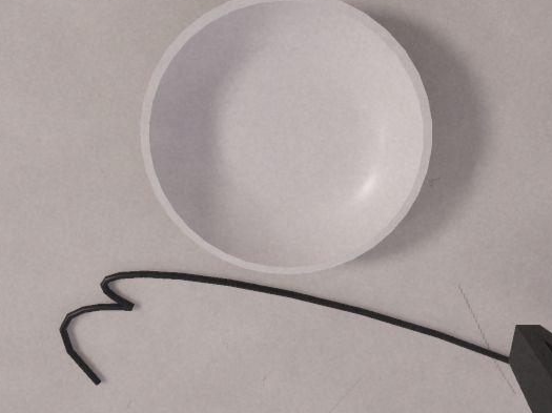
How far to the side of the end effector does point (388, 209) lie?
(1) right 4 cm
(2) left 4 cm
1
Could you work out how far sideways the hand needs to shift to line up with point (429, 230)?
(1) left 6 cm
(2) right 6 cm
2
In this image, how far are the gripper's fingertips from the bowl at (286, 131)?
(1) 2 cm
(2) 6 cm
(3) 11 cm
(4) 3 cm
3
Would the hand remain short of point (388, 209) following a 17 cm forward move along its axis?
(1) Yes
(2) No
2
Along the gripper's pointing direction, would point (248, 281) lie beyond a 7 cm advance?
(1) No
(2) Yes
2
